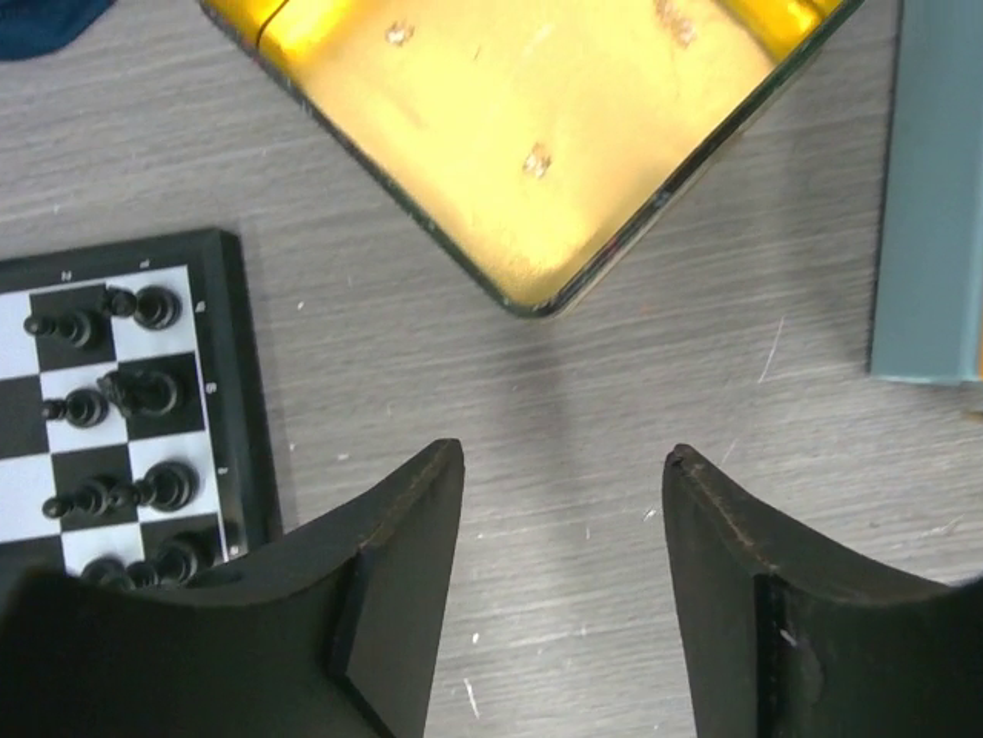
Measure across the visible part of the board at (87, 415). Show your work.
Physical span ~ 12.0 cm
Endpoints: (66, 251), (106, 556)
Apparent span = sqrt((106 - 66)**2 + (556 - 251)**2) = 308 px
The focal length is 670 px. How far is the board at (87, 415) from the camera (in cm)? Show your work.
Depth = focal length * physical span / apparent span = 670 * 12.0 / 308 = 26.1 cm
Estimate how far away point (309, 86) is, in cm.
26.8
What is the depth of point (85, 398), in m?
0.25
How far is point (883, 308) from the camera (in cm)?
25.2
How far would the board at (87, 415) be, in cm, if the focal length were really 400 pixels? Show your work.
Depth = focal length * physical span / apparent span = 400 * 12.0 / 308 = 15.6 cm
